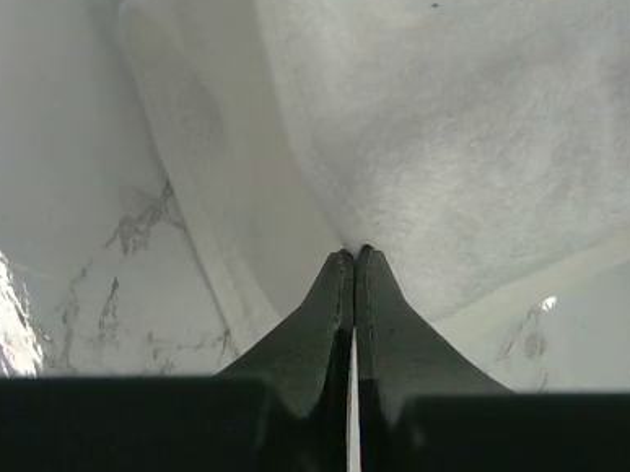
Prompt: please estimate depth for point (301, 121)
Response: About 17 centimetres from the camera.

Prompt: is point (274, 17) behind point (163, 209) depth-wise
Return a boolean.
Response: false

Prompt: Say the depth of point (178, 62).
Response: Its depth is about 23 centimetres.

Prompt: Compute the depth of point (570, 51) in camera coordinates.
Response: Roughly 20 centimetres.

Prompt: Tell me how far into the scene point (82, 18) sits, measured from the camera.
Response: Roughly 23 centimetres from the viewpoint.

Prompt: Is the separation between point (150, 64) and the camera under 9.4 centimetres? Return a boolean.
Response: false

